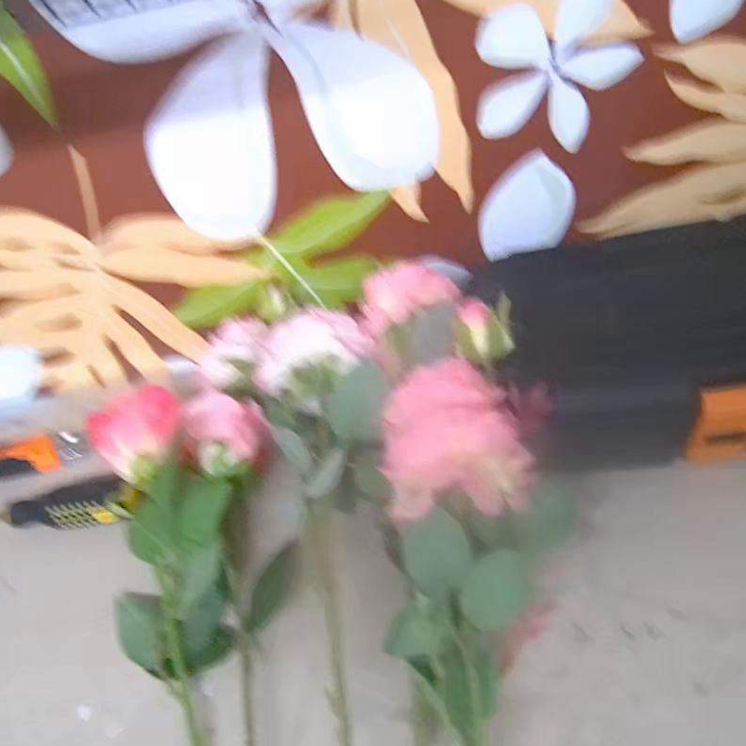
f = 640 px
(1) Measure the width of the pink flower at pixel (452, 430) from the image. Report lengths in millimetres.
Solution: 69 millimeters
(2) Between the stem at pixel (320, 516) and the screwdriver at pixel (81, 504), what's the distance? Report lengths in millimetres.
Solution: 159 millimeters
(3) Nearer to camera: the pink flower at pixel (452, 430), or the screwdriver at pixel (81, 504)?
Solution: The pink flower
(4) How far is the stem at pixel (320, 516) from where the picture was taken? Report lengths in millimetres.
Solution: 410 millimeters
